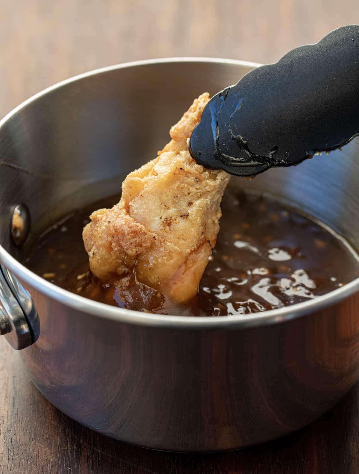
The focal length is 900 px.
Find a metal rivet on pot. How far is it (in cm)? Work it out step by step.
Position in the image: (20, 224)
Opposite edges: (17, 246), (21, 204)
Size in the image = √((21 - 17)² + (246 - 204)²) = 42 px
True size ≈ 1.6 cm
Depth = focal length × true size / size in the image = 900 × 1.6 / 42 = 34.3 cm
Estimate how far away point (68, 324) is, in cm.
25.2
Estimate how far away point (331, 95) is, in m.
0.282
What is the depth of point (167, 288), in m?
0.302
